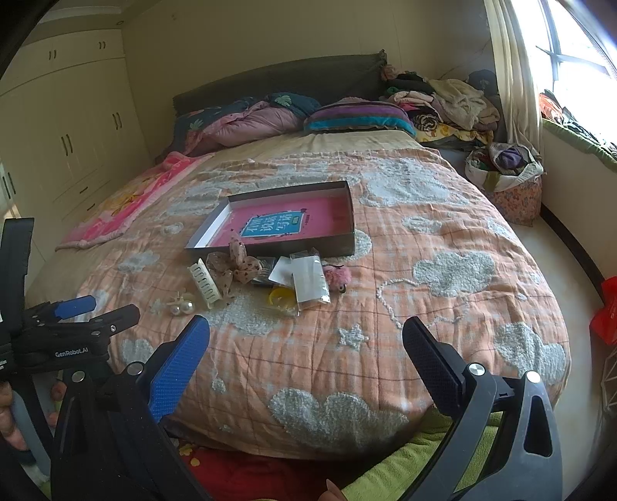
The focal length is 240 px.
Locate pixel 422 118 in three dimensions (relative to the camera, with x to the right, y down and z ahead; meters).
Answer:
(0.803, -0.932, 1.312)

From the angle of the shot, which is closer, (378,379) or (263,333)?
(378,379)

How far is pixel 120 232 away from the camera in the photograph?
642 mm

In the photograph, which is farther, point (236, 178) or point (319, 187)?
point (236, 178)

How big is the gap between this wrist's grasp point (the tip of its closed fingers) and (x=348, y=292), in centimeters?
19.4

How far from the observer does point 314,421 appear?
21.0 cm

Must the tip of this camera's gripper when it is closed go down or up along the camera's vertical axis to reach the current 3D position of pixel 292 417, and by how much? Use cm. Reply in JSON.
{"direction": "down", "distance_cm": 14.5}

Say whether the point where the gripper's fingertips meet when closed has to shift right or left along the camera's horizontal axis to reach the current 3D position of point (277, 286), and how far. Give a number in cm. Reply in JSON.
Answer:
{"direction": "left", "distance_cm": 4.2}

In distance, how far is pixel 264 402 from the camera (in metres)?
0.23

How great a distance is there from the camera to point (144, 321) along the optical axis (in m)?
0.32

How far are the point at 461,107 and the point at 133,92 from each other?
3.51 metres

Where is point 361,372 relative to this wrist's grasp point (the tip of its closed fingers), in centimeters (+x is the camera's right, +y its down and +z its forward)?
(5.8, 9.2, 9.8)

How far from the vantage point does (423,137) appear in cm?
136.4

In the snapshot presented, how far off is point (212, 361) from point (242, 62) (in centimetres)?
261.4

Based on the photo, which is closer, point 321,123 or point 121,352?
point 121,352

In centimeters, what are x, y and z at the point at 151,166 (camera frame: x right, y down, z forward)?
(-205.5, -114.4, 250.3)

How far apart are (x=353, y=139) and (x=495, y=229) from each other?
2.769 feet

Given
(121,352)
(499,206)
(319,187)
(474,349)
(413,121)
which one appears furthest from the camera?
(413,121)

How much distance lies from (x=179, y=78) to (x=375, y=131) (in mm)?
2310

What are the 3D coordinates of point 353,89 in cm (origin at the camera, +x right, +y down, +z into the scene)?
(41.6, -144.7, 171.3)

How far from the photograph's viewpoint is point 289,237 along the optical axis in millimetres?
434

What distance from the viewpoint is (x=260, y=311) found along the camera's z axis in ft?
1.03

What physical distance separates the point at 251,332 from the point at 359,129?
1.25 metres

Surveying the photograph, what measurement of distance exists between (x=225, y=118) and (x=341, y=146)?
84.2 centimetres

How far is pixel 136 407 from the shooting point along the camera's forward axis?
4.8 cm

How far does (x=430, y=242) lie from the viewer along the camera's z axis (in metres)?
0.36

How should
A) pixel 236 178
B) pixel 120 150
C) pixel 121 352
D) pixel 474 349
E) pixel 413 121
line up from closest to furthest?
pixel 474 349, pixel 121 352, pixel 236 178, pixel 413 121, pixel 120 150
